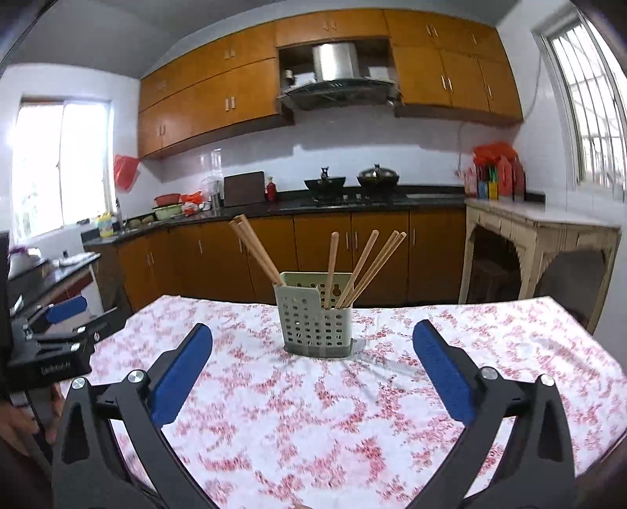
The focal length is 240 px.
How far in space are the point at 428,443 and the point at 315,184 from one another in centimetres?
164.3

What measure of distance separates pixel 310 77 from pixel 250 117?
0.721 metres

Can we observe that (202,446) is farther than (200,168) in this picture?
No

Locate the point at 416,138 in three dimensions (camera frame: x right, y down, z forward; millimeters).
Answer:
(888, -995, 1773)

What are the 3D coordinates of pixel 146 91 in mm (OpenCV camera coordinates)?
(-1782, -1747, 1661)

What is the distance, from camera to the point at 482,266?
1142 mm

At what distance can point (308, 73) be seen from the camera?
1.750m

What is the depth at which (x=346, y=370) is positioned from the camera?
379 millimetres

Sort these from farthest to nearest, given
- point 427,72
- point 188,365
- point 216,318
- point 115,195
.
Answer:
1. point 115,195
2. point 427,72
3. point 216,318
4. point 188,365

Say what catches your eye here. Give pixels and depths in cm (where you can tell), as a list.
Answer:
- table run wooden base cabinets [321,251]: 162.9 cm
- beige side table [541,239]
- pale green perforated utensil holder [316,315]: 39.2 cm
- stove [353,198]: 166.6 cm
- red-and-white floral cloth [314,411]: 29.7 cm

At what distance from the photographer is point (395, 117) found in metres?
1.756

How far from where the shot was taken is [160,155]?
2.055 meters

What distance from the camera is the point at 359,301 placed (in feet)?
5.591

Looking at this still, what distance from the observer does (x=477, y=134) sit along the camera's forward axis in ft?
5.319

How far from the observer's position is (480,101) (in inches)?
48.76

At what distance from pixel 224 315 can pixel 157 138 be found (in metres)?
2.211

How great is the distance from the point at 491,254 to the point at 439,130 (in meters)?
1.165

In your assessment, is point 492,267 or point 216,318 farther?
point 492,267
